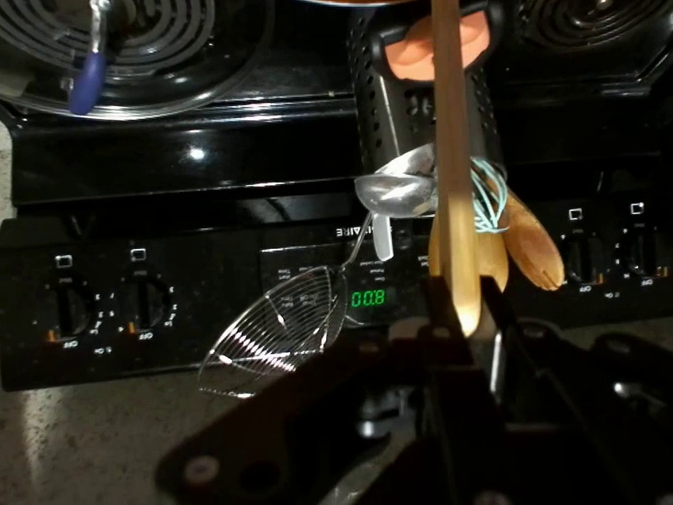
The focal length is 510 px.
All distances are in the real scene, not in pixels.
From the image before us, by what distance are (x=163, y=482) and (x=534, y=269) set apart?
395mm

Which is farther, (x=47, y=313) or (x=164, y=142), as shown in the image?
(x=164, y=142)

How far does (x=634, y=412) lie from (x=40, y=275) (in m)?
0.554

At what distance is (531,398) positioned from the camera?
115mm

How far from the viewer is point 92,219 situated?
57.6 cm

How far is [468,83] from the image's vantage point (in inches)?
16.00

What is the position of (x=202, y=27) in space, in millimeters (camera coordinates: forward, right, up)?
(460, -118, 198)

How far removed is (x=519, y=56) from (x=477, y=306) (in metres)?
0.479

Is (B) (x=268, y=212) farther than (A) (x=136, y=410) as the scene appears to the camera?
No

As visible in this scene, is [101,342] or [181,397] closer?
[101,342]

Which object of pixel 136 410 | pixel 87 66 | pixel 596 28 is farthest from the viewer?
pixel 136 410

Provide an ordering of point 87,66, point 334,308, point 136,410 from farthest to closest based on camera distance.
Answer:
point 136,410 > point 334,308 > point 87,66

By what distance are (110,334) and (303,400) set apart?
0.475 m

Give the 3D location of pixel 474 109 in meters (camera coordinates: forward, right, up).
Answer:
(0.405, 0.110, 0.114)

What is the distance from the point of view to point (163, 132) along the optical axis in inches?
23.36

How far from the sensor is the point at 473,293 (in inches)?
5.91

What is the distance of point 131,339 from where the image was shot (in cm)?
52.0

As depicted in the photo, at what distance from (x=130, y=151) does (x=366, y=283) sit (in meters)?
0.303

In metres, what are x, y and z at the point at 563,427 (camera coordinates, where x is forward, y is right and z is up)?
(0.093, 0.042, -0.032)

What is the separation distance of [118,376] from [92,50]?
0.307 metres

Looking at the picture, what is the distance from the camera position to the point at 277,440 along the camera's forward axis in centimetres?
9.1

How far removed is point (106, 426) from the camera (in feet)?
1.986

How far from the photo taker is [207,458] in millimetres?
87
